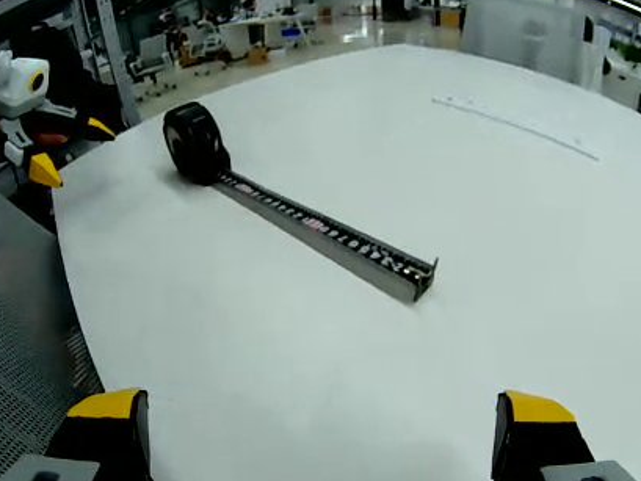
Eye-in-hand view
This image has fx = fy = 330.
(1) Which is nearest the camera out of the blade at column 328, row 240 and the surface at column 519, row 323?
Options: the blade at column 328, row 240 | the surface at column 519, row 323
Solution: the surface at column 519, row 323
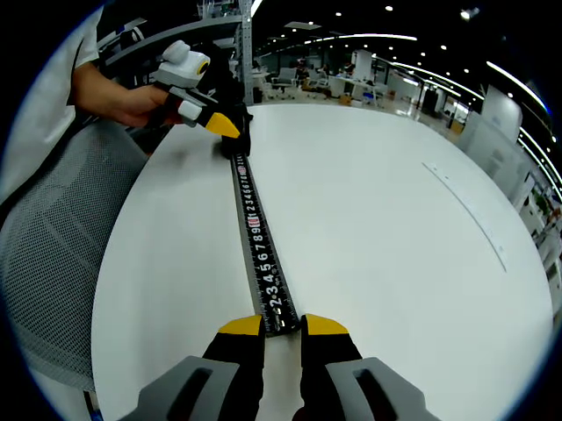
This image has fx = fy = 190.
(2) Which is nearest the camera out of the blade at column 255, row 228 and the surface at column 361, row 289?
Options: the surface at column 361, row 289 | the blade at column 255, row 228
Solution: the surface at column 361, row 289
